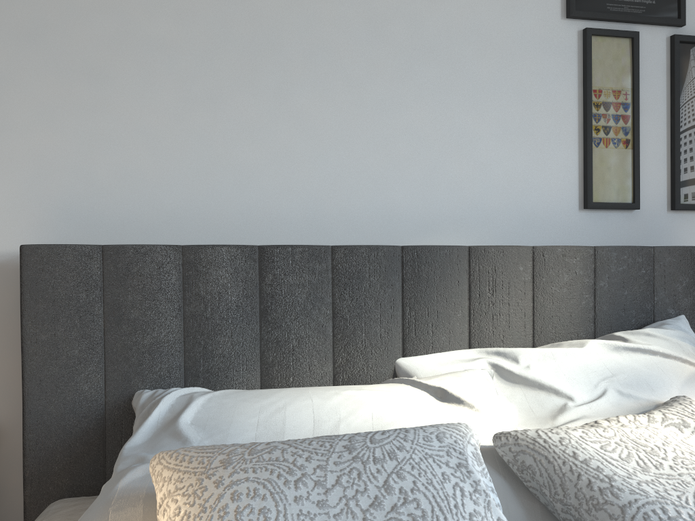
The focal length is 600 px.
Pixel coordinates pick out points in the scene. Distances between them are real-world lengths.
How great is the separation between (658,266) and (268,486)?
123cm

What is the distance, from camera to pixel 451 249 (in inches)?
57.1

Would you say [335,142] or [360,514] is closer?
[360,514]

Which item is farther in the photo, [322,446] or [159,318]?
[159,318]

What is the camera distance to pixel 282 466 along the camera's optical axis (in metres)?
0.81

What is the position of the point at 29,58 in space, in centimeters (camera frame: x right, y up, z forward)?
(-75, 51, 142)

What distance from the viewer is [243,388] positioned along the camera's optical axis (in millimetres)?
1362

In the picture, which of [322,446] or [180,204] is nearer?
[322,446]

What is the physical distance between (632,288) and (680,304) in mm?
146

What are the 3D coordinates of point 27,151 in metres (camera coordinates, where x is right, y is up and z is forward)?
(-0.76, 0.28, 1.43)

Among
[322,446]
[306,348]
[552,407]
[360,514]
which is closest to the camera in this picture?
[360,514]

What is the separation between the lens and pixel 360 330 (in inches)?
55.5

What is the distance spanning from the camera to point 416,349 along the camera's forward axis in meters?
1.44

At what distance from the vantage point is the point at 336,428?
1.11 meters

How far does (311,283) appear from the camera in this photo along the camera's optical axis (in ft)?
4.55

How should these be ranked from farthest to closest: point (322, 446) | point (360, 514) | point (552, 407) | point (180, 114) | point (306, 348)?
point (180, 114)
point (306, 348)
point (552, 407)
point (322, 446)
point (360, 514)

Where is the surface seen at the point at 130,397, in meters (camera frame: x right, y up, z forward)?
(-0.47, -0.28, 1.32)

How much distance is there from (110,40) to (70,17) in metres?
0.10

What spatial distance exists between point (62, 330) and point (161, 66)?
2.22 ft

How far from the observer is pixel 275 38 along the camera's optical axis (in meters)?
1.53

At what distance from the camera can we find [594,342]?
1387mm

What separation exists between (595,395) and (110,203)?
1.20 m

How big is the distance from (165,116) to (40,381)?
0.68m
